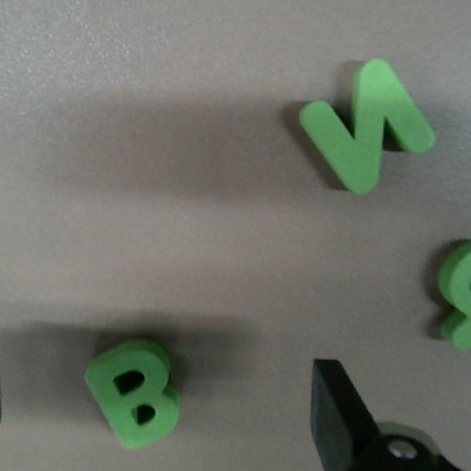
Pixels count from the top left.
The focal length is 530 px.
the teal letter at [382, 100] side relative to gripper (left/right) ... right
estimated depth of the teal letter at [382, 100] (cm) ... 16
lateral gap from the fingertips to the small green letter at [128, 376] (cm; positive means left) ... 1
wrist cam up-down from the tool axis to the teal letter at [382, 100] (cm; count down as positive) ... -9
